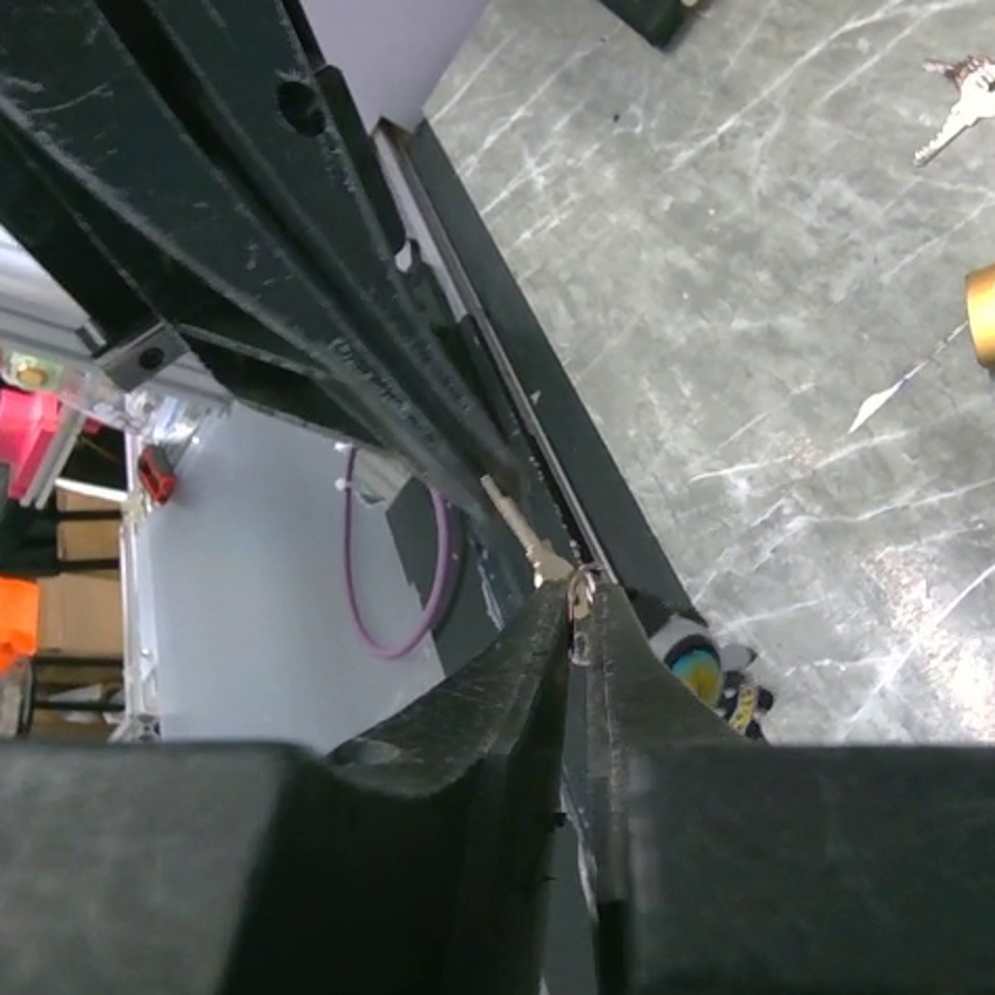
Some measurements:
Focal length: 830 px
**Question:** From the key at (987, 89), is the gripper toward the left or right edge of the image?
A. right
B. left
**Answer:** B

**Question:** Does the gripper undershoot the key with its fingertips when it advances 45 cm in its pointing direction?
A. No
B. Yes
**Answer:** A

